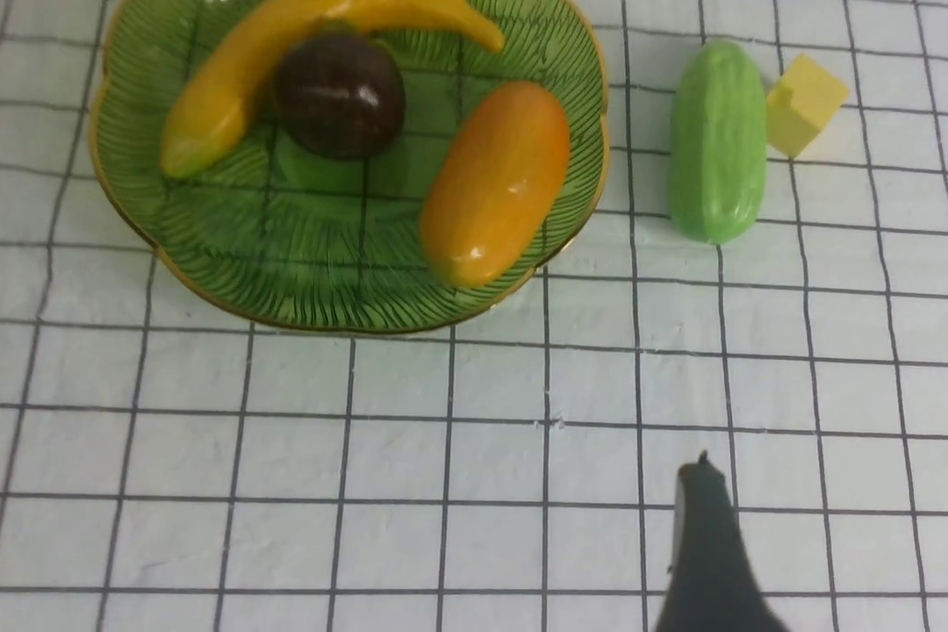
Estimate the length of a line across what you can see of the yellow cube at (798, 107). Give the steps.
Physical span ≈ 3.8 cm
Edges: (771, 87), (826, 127)
Span in pixels = √((826 - 771)² + (127 - 87)²) = 68 px
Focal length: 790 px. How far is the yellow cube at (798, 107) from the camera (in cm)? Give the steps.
Distance = focal length × physical span / span in pixels = 790 × 3.8 / 68 = 44.1 cm
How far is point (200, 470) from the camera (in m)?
0.372
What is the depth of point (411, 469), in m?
0.385
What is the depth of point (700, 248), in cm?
44.2
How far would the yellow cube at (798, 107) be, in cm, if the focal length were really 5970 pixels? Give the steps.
Distance = focal length × physical span / span in pixels = 5970 × 3.8 / 68 = 333.6 cm
